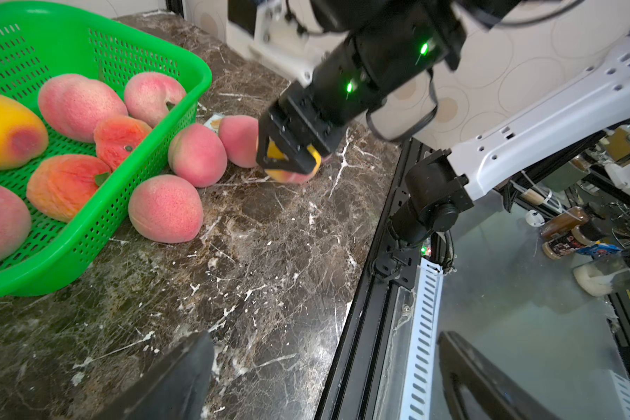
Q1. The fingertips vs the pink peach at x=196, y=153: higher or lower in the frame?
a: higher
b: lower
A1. b

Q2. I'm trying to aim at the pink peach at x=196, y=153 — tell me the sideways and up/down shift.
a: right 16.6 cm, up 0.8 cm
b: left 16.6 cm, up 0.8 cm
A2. b

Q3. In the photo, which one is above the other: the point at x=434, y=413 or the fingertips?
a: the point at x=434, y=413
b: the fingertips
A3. b

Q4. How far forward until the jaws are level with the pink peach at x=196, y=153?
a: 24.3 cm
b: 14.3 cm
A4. a

